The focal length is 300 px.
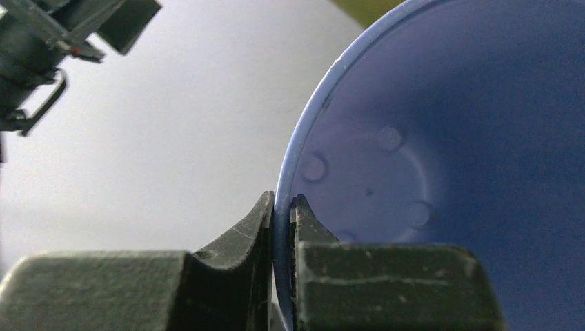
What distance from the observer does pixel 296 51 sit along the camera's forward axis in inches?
28.06

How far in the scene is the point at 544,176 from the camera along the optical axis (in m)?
0.165

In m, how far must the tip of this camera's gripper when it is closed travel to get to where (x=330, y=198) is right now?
0.026

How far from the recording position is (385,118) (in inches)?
6.44

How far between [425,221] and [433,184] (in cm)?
2.2

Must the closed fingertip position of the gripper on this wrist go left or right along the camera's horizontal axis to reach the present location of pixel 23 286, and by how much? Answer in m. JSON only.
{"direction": "left", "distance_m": 0.023}

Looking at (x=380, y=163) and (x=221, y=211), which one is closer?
(x=380, y=163)

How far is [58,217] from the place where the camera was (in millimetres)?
635

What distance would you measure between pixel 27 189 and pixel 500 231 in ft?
2.639

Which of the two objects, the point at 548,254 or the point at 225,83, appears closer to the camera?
the point at 548,254

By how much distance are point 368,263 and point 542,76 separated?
178 millimetres

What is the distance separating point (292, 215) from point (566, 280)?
0.532 feet

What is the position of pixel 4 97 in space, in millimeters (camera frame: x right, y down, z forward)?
(-294, -67, 297)

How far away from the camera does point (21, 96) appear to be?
0.307m

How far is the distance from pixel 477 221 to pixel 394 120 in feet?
0.256

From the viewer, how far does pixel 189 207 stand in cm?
70.7

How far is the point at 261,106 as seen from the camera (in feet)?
2.338

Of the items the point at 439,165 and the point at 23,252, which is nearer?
the point at 439,165

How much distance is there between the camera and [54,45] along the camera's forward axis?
0.265 meters

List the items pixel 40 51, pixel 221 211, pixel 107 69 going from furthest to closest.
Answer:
pixel 221 211, pixel 107 69, pixel 40 51

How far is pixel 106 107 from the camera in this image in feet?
2.041

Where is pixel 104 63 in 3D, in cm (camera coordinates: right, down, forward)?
(-39.7, -20.6, 60.9)

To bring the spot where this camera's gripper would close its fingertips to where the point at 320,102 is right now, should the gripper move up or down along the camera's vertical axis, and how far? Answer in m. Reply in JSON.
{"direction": "up", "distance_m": 0.044}

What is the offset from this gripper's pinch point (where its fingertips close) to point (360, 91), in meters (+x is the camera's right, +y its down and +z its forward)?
(0.037, -0.055, 0.001)

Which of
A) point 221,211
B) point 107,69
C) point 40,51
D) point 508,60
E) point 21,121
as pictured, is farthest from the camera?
point 221,211

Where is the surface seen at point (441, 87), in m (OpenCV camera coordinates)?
(0.077, -0.041, 0.159)

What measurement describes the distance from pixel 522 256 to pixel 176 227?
0.687 m
